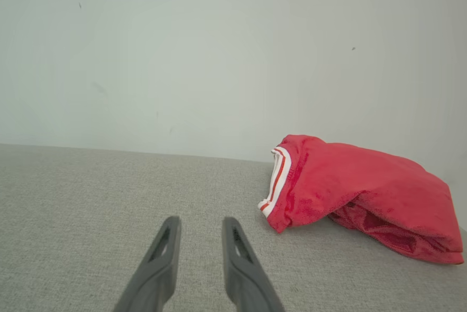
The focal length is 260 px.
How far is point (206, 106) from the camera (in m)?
0.602
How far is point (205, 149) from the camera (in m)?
0.654
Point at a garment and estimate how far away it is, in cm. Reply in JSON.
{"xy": [368, 197], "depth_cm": 24.3}
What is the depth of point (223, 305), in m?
0.202
